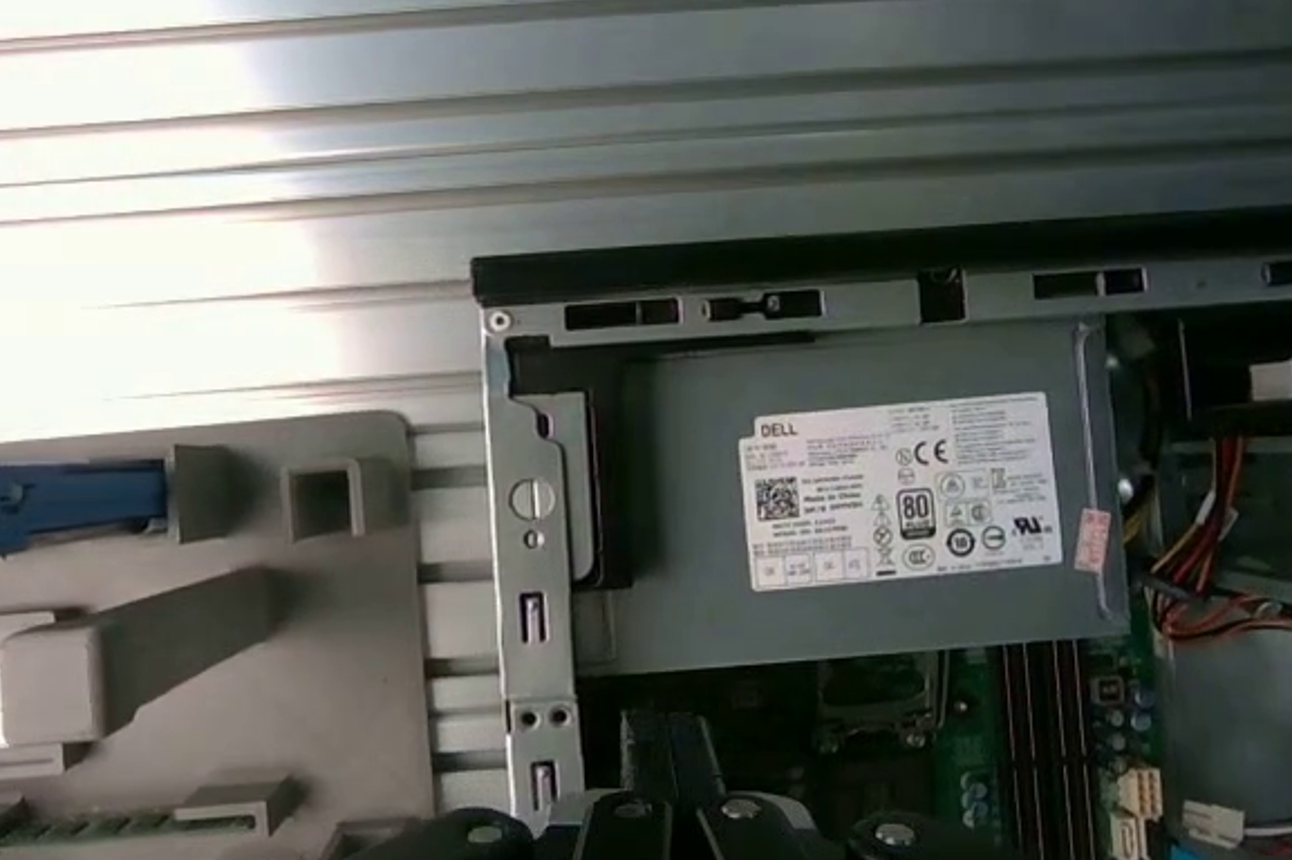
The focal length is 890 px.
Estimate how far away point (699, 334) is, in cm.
20.8
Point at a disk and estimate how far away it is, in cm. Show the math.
Pixel: (23, 507)
Endpoints: (21, 463), (28, 548)
Size in pixels = √((28 - 21)² + (548 - 463)²) = 85 px
Actual size ≈ 2.5 cm
Distance = focal length · actual size / size in pixels = 890 · 2.5 / 85 = 26.2 cm
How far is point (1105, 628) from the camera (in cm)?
21.6
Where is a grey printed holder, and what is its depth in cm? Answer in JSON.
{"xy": [220, 655], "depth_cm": 32.1}
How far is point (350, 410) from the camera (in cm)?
37.2
